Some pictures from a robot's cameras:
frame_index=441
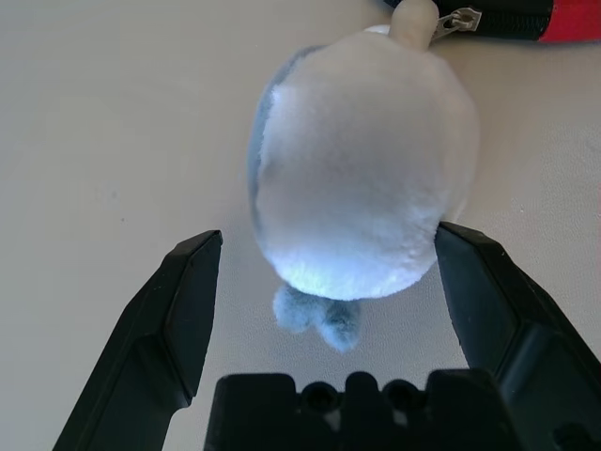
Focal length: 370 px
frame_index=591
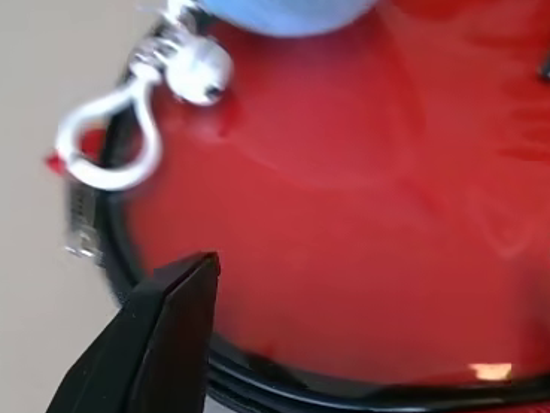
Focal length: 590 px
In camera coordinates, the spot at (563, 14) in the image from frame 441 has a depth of 14.0 centimetres.
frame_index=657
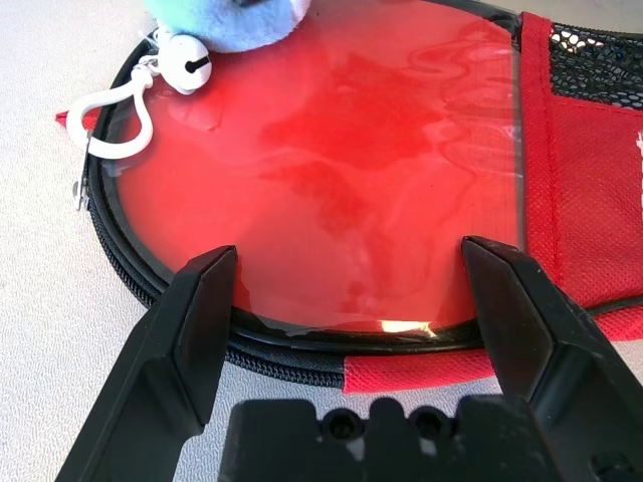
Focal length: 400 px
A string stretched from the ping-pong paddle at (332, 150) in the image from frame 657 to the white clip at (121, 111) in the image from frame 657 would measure 8.4 centimetres.
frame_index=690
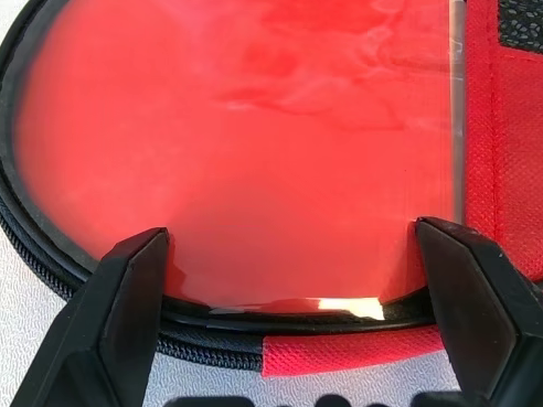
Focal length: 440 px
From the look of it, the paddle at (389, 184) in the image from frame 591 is 15.9 centimetres from the camera.
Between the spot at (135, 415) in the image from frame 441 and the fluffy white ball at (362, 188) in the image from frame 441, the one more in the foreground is the spot at (135, 415) in the image from frame 441.
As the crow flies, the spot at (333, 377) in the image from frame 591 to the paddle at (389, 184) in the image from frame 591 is 5.5 centimetres.
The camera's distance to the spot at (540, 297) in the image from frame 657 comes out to 8.3 centimetres.
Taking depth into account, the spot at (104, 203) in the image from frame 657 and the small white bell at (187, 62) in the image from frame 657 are 6.1 centimetres apart.
